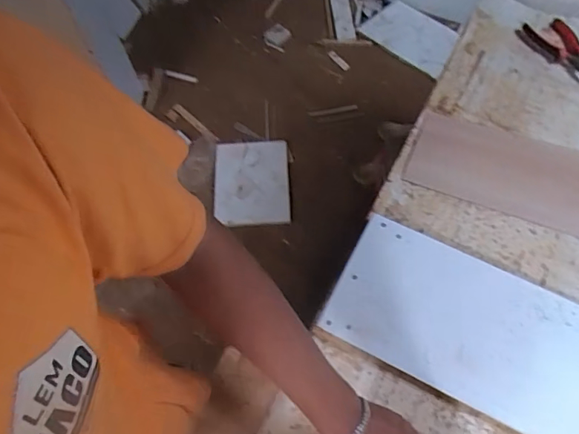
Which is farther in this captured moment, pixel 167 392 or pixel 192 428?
pixel 192 428

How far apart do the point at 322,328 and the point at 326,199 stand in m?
1.07

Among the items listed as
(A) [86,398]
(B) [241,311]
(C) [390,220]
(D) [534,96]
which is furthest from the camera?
(D) [534,96]

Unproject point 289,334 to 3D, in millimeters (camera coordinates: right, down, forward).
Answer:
(0, 116, 460)

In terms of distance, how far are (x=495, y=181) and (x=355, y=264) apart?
274mm

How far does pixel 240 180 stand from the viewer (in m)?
1.73

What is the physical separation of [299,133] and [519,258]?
1308 mm

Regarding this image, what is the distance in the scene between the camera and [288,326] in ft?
1.51

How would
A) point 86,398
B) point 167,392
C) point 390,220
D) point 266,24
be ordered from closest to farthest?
1. point 86,398
2. point 167,392
3. point 390,220
4. point 266,24

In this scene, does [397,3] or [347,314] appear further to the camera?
[397,3]

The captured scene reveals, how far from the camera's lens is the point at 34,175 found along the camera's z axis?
0.21 m

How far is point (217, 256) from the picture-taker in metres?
0.42

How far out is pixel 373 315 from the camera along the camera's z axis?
637 mm

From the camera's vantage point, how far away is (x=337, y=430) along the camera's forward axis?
46.6 cm

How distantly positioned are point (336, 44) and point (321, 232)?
0.92 metres

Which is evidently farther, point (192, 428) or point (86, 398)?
point (192, 428)

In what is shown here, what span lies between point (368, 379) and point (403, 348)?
6.2 centimetres

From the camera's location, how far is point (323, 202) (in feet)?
5.50

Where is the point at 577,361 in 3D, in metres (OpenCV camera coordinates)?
(0.369, 0.186, 0.608)

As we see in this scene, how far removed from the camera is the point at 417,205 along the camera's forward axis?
2.436 ft

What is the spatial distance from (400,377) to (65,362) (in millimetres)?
460

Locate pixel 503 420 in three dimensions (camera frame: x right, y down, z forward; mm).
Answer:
(263, 250, 578)

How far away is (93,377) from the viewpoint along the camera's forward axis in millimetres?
298
